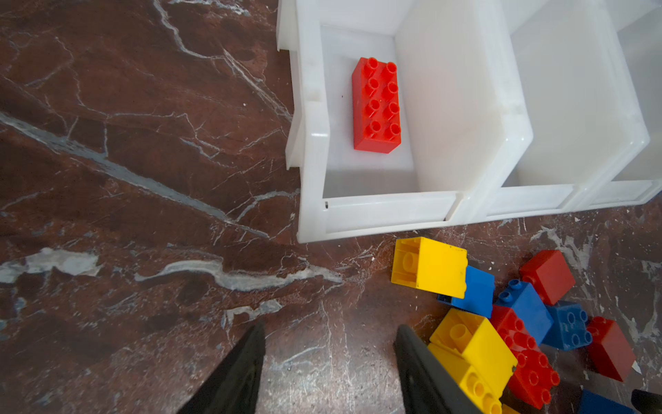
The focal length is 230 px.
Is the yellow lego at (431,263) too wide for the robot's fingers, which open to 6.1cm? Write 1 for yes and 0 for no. 0
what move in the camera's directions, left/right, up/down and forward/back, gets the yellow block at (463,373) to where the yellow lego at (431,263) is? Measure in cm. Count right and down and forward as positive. -1.5, -6.1, 1.2
